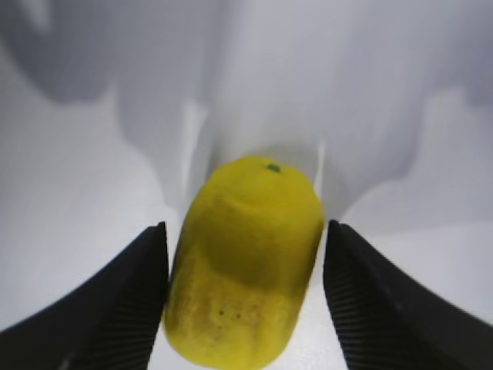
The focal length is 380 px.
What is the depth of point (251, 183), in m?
0.11
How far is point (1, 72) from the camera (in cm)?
14.6
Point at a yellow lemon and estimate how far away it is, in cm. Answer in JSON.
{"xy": [243, 263], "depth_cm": 10.6}
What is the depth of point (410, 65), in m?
0.13
